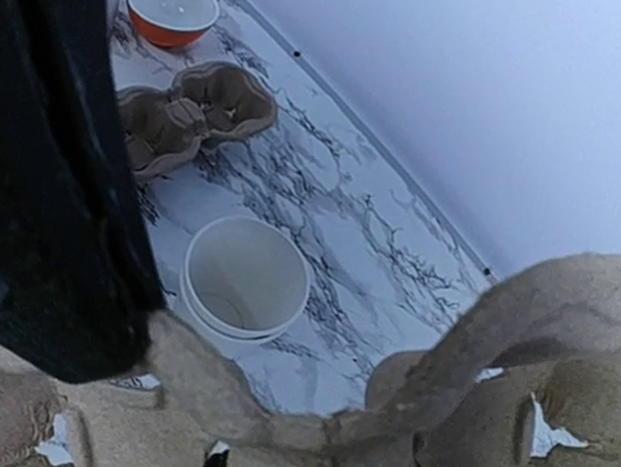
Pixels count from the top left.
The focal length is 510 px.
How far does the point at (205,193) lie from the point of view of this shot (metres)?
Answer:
Approximately 0.509 m.
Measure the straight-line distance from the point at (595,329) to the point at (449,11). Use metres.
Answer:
They're about 0.568 m apart.
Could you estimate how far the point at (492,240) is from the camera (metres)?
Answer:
I'd estimate 0.650 m.
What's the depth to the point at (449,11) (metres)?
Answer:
Estimated at 0.551 m.
